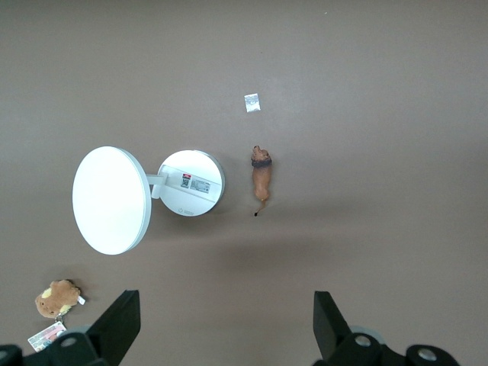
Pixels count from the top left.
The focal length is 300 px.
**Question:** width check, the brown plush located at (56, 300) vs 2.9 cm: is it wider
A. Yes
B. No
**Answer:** A.

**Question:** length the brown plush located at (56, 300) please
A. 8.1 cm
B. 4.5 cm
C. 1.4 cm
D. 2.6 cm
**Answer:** A.

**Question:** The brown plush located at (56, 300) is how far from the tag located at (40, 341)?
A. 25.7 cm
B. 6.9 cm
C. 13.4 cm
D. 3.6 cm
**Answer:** C.

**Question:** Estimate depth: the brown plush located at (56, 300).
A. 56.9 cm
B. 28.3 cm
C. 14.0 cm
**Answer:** A.

